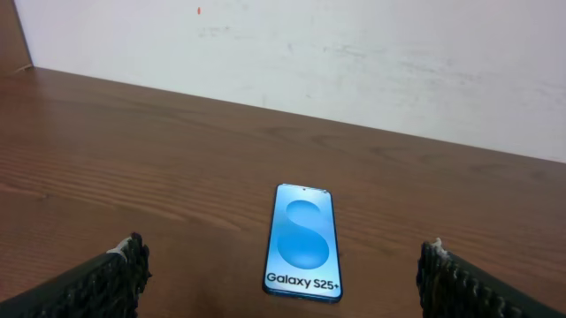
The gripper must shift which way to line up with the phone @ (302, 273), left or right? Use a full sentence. To bring the tool in line with the phone @ (302, 273), nudge it right.
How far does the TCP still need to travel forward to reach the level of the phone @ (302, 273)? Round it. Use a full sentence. Only counting the approach direction, the phone @ (302, 273) is forward of the fingertip plane by 13cm.
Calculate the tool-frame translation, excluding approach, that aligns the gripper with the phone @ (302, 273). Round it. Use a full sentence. To line the gripper up with the phone @ (302, 273) in its own frame, it should move 2cm to the right and 15cm down.
